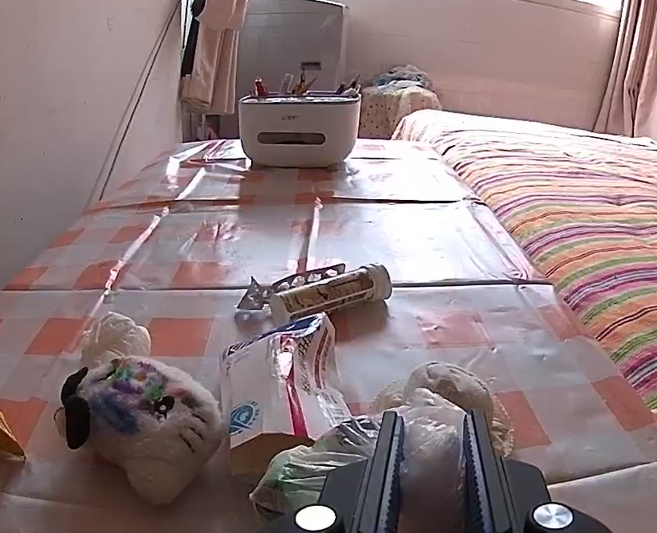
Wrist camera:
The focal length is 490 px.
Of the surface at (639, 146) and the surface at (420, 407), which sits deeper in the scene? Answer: surface at (639, 146)
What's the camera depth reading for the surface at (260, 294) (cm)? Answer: 39.5
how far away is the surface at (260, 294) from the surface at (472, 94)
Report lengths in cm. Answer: 254.2
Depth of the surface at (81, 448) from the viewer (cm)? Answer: 26.5
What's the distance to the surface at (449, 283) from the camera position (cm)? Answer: 45.6
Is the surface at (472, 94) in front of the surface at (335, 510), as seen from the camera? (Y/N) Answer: N
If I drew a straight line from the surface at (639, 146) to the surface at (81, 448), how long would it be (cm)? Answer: 157.2
